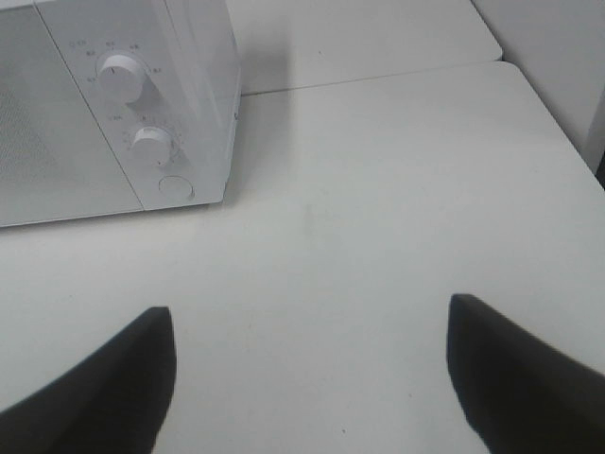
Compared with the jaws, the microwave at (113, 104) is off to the left.
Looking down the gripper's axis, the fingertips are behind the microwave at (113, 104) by 36.1 cm.
